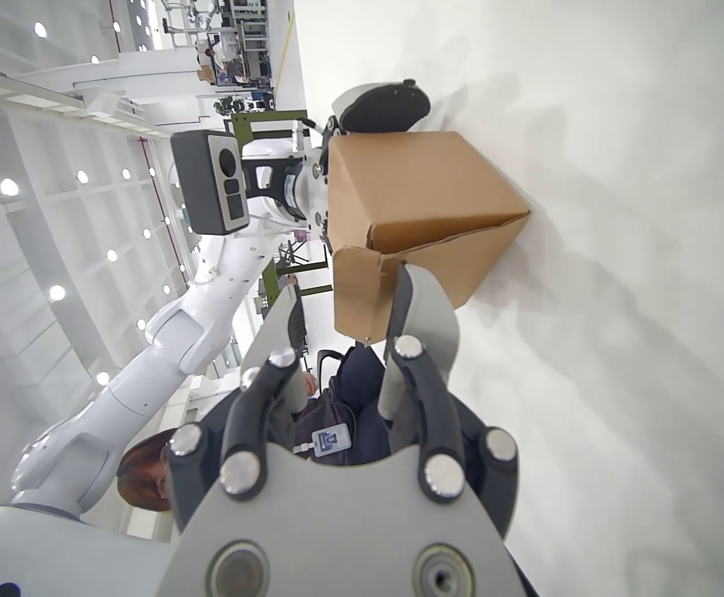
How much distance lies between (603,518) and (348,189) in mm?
207

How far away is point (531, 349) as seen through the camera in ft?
0.47

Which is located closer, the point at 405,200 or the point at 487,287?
the point at 405,200

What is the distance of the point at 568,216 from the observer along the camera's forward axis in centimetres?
11.0

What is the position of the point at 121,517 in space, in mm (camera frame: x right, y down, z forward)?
(-3130, 3170, 3343)

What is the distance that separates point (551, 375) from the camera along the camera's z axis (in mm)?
135

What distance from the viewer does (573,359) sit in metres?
0.12

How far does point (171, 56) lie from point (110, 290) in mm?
4302

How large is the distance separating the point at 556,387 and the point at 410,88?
7.09 inches

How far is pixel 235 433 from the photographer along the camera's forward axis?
62mm

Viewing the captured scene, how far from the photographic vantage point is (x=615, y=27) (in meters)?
0.08

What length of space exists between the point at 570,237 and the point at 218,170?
0.20 m

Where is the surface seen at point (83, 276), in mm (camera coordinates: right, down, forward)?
(-4355, -159, 4192)

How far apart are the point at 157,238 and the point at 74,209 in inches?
76.32

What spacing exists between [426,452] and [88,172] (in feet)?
22.64

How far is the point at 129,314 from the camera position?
505.0cm

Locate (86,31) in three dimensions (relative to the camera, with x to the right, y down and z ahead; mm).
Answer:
(-4723, -4560, 4163)

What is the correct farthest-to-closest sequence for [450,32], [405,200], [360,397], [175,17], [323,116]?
[175,17] → [360,397] → [323,116] → [450,32] → [405,200]

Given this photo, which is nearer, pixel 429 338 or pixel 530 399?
pixel 429 338

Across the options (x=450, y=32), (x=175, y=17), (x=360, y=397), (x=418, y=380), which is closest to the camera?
(x=418, y=380)

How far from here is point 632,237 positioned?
8.9 centimetres

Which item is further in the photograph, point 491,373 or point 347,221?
point 491,373

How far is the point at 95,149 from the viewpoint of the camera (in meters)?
4.81
